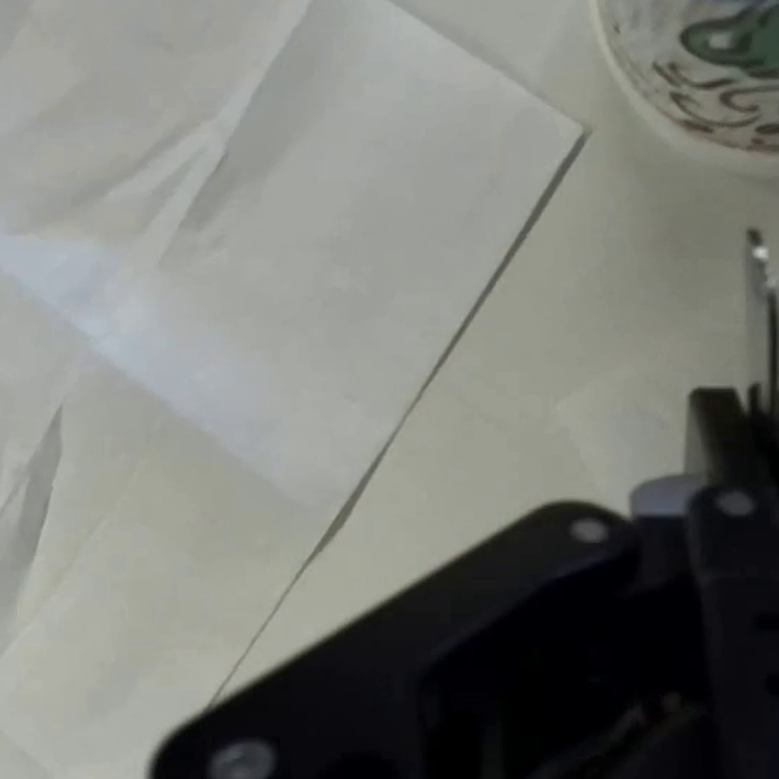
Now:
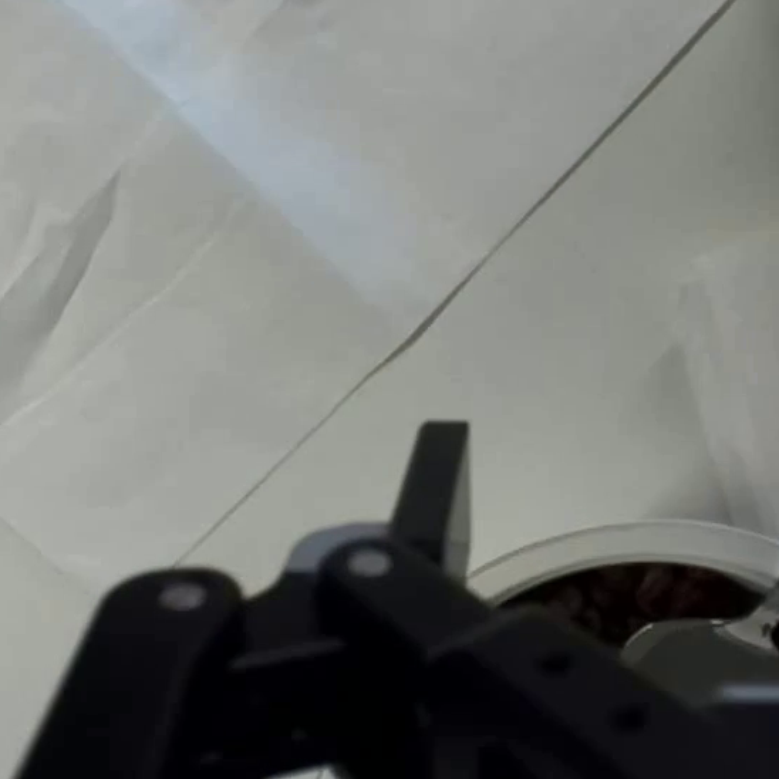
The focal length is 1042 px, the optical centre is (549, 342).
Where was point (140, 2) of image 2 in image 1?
[67, 256]
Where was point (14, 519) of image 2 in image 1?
[24, 742]
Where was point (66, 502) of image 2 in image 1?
[62, 721]
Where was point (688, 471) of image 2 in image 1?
hidden
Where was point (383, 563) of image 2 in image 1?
on the gripper
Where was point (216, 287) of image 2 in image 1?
[159, 500]
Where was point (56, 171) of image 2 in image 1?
[19, 416]
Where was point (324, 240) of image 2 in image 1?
[245, 441]
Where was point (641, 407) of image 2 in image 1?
hidden
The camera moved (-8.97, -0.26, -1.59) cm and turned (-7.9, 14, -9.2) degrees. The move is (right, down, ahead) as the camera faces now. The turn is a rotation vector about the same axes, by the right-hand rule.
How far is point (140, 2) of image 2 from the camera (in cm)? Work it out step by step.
In image 1: (67, 256)
Lens distortion: small
Without the rotation = (67, 256) rotated by (7.9, -14, 9.2) degrees = (-272, -33)
Disparity in x = -272 - 140 = -412 px
Pixels from centre = -272 - 549 = -821 px
Depth = (focal length · move right - pixels from centre · move ahead) / disparity = (1042 · (-8.97) - (-821) · (-1.59)) / (-412) = (-9346.74 - 1305.39) / (-412) = -10652.13 / (-412) = 25.9 cm
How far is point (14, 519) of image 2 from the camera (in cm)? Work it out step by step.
In image 1: (24, 742)
Lens distortion: small
Without the rotation = (24, 742) rotated by (7.9, -14, 9.2) degrees = (-374, 519)
Disparity in x = -374 - 14 = -388 px
Pixels from centre = -374 - 549 = -923 px
Depth = (focal length · move right - pixels from centre · move ahead) / disparity = (1042 · (-8.97) - (-923) · (-1.59)) / (-388) = (-9346.74 - 1467.57) / (-388) = -10814.31 / (-388) = 27.9 cm
